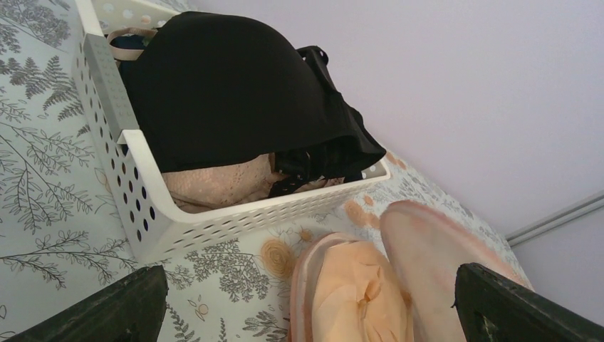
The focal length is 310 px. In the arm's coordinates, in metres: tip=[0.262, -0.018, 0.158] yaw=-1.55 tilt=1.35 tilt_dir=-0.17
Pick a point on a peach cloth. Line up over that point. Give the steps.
Peach cloth: at (361, 311)
Spot straight below the gripper: below the image
Error right in the image ≈ 0.158 m
Error up in the image ≈ 0.074 m
Image right, in the arm's axes = (cos(yaw), sin(yaw)) = (cos(-1.55), sin(-1.55)) = (0.021, -1.000)
Image up, in the arm's axes = (-sin(yaw), cos(yaw)) = (1.000, 0.021)
Move = error right × image right + error up × image up = 0.158 × (0.021, -1.000) + 0.074 × (1.000, 0.021) = (0.077, -0.156) m
New position = tip + move = (0.262, -0.018) + (0.077, -0.156) = (0.339, -0.174) m
Distance to move = √(0.077² + (-0.156)²) = 0.174 m
Lined up already (within 0.02 m)? 0.174 ≥ 0.02, so no
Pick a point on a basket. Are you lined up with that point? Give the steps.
Basket: at (169, 231)
Spot straight below the gripper: below the image
Error right in the image ≈ -0.028 m
Error up in the image ≈ 0.059 m
Image right, in the arm's axes = (cos(yaw), sin(yaw)) = (cos(-1.55), sin(-1.55)) = (0.021, -1.000)
Image up, in the arm's axes = (-sin(yaw), cos(yaw)) = (1.000, 0.021)
Move = error right × image right + error up × image up = -0.028 × (0.021, -1.000) + 0.059 × (1.000, 0.021) = (0.058, 0.029) m
New position = tip + move = (0.262, -0.018) + (0.058, 0.029) = (0.320, 0.011) m
Distance to move = √(0.058² + 0.029²) = 0.065 m
Lined up (within 0.02 m)? 0.065 ≥ 0.02, so no
